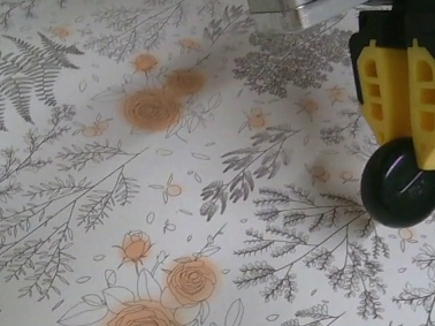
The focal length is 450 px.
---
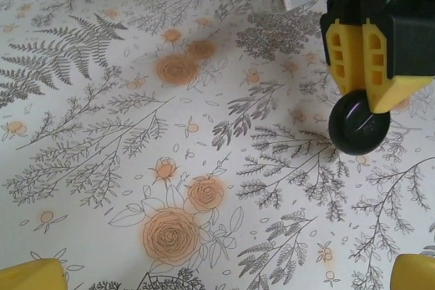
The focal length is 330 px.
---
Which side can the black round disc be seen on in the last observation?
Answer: right
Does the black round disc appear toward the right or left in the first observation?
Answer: right
